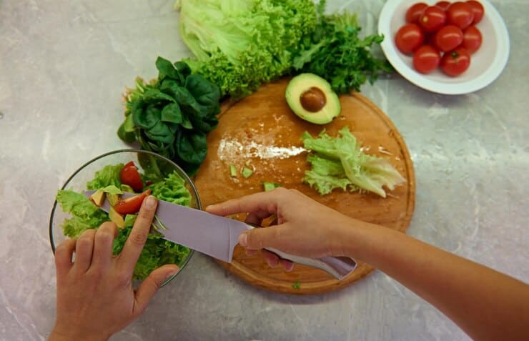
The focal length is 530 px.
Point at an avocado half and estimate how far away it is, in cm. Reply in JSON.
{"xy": [312, 99], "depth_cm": 76.4}
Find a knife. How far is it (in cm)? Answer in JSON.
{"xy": [224, 236], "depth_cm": 63.3}
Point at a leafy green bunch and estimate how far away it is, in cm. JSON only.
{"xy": [172, 114], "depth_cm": 68.0}
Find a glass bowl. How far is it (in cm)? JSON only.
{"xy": [115, 159], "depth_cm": 72.4}
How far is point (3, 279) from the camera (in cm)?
74.7
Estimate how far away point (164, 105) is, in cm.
69.3
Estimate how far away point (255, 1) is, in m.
0.756
